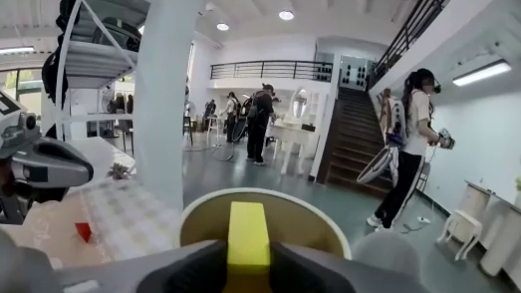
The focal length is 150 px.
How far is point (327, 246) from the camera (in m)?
0.161
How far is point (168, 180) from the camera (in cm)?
94.9
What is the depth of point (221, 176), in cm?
216.4
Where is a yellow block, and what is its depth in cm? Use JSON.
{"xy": [249, 243], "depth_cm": 10.8}
